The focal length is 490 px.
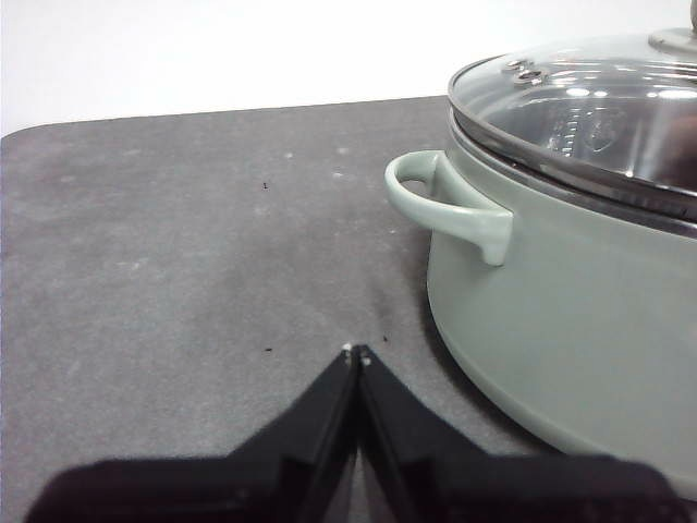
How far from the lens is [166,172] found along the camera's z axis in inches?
21.19

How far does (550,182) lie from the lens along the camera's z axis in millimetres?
179

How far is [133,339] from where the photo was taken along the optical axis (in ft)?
1.043

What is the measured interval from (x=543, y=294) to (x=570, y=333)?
0.058ft

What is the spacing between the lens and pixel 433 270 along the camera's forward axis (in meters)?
0.283

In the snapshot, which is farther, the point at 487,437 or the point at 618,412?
the point at 487,437

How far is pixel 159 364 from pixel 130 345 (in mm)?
30

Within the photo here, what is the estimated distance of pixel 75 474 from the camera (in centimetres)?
5.5

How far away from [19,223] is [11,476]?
0.290 metres

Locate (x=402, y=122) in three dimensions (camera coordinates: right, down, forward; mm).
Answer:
(59, -182, 645)

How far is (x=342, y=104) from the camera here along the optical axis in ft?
2.356

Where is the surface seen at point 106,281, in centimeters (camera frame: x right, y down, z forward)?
(-18.7, 1.5, 37.1)

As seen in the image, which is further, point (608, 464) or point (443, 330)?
point (443, 330)

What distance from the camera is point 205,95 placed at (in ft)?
2.313

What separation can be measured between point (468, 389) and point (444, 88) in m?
0.591

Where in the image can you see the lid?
[594, 109]

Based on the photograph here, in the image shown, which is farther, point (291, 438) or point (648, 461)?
point (648, 461)

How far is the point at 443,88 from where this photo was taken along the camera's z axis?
756 millimetres
